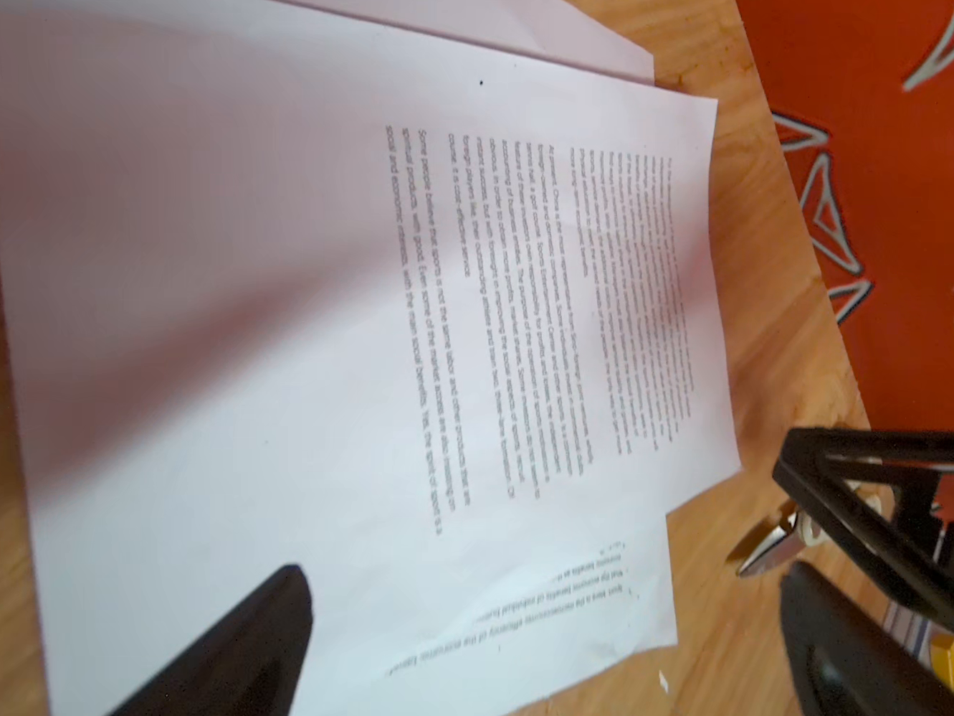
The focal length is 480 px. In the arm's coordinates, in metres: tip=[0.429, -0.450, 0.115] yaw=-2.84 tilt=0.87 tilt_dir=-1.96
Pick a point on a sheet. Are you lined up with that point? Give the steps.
Sheet: at (241, 192)
Where the gripper would land if lowered vertically: (379, 510)
Gap right in the picture: about -0.048 m
Gap up in the picture: about 0.094 m
Picture right, in the arm's axes = (cos(yaw), sin(yaw)) = (cos(-2.84), sin(-2.84)) = (-0.955, -0.297)
Picture up, in the arm's axes = (-sin(yaw), cos(yaw)) = (0.297, -0.955)
Move = gap right * picture right + gap up * picture up = -0.048 * (-0.955, -0.297) + 0.094 * (0.297, -0.955) = (0.074, -0.076) m
Goal = tip + move = (0.429, -0.450) + (0.074, -0.076) = (0.503, -0.526) m
Length of the move = sqrt(0.074^2 + (-0.076)^2) = 0.106 m
Lined up (within 0.02 m)? 0.106 >= 0.02, so no
